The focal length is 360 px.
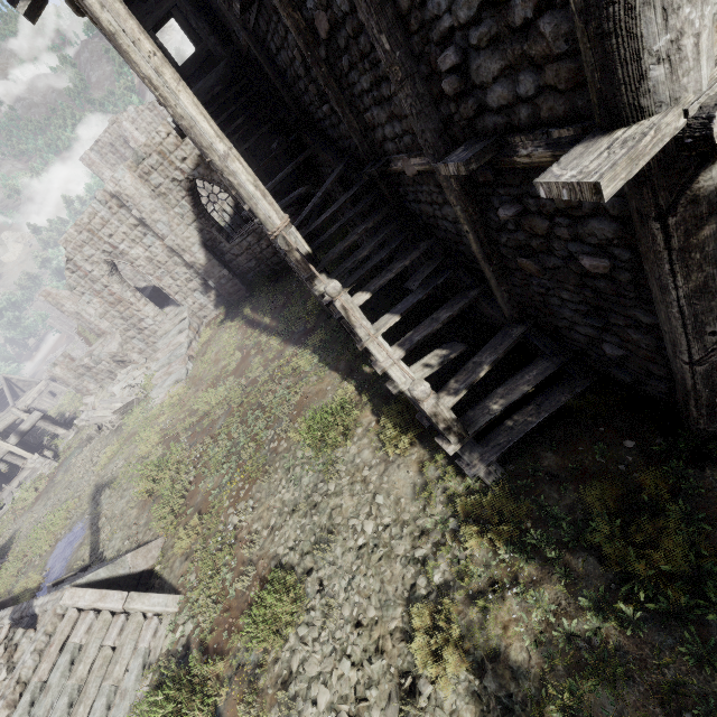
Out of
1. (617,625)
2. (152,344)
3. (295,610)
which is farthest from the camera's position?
(152,344)

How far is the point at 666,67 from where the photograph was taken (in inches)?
75.5

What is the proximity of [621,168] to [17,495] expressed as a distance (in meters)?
31.0

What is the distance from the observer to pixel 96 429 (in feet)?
67.5

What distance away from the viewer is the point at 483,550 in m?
4.76

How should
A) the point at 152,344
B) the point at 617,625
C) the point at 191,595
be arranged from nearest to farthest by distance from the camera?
the point at 617,625 → the point at 191,595 → the point at 152,344

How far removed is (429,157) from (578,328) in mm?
2908

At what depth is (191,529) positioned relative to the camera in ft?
28.4

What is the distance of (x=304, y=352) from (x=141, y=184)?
37.1ft

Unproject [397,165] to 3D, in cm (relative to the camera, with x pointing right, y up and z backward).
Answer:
(59, 296, -549)

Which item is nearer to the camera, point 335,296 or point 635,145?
point 635,145

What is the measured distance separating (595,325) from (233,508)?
324 inches

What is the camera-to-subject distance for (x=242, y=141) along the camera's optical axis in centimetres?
955

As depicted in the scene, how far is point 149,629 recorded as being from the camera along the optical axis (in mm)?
7195

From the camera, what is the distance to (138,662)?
269 inches

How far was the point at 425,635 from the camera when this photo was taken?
14.5 ft

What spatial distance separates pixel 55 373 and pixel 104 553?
705 inches

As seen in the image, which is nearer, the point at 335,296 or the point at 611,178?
the point at 611,178

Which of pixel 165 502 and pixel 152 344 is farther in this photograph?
pixel 152 344

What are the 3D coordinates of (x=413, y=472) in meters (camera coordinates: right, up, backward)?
(0.96, -1.97, -6.20)

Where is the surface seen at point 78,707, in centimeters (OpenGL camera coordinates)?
(-490, -612, -629)

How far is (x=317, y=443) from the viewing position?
799 cm

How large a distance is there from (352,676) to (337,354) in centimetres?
706
